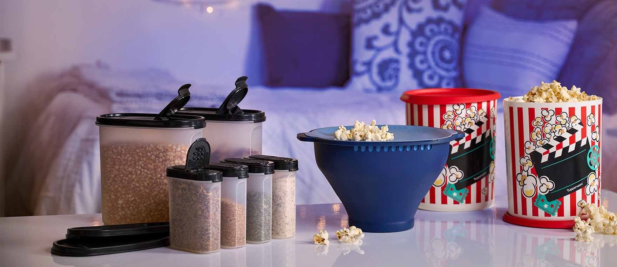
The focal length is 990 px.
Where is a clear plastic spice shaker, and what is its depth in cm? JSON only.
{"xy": [195, 202], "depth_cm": 142.5}
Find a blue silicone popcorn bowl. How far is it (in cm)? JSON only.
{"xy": [382, 173], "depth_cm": 154.4}
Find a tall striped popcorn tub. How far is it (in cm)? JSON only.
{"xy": [551, 161], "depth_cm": 159.3}
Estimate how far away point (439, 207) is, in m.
1.753
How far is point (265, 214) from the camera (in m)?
1.509
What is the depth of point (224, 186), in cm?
145.8
